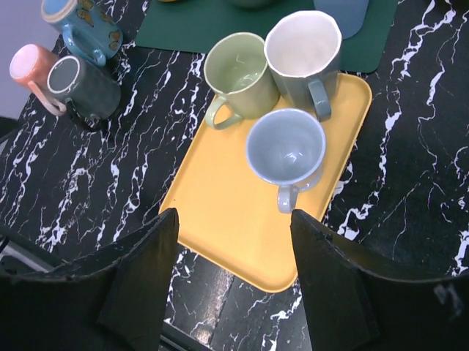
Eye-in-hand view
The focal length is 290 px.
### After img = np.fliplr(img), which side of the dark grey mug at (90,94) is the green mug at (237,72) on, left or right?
left

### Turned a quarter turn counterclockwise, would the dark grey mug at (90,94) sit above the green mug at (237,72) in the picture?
no

